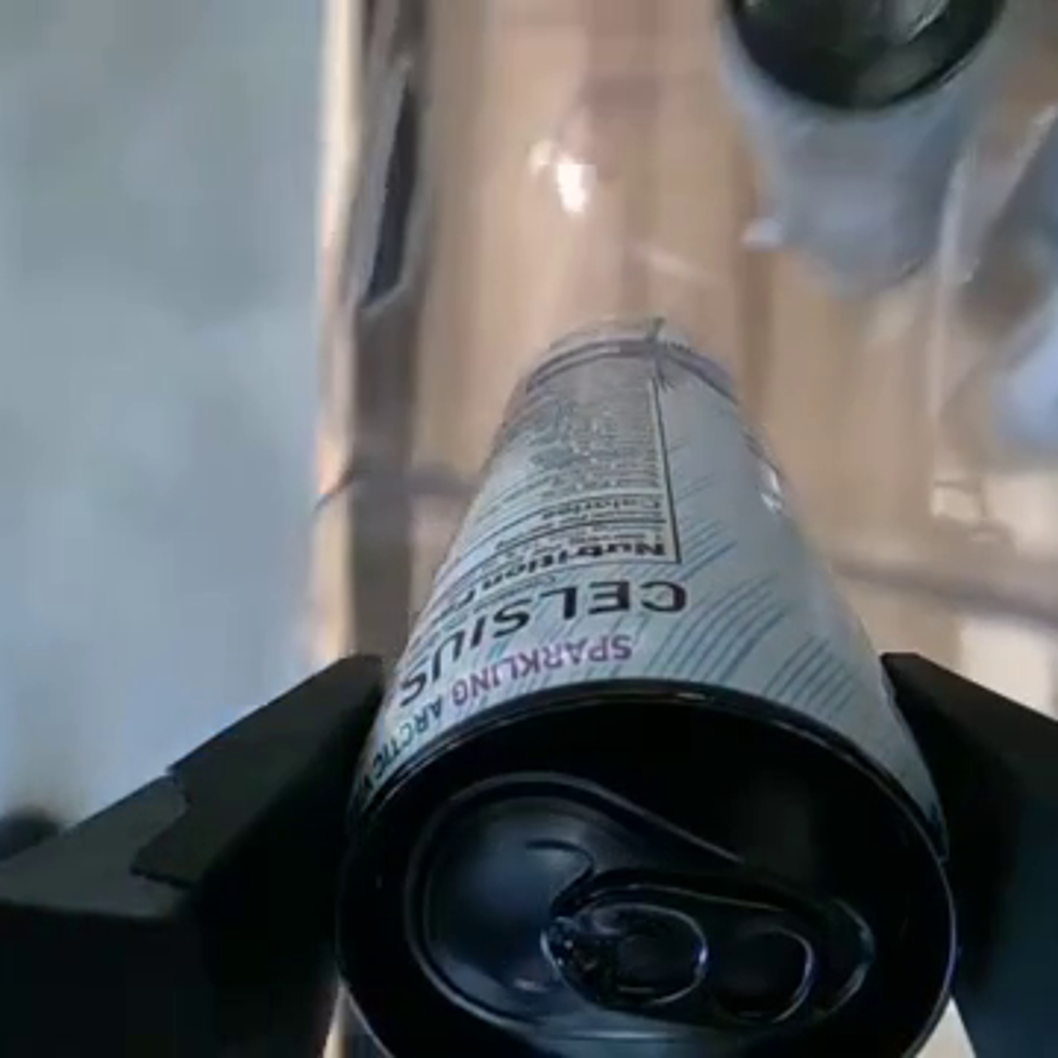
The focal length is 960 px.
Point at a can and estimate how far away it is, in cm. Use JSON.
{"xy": [645, 877], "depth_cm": 7.5}
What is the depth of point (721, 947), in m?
0.08
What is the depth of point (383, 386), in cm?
37.8
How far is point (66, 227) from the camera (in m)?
1.50
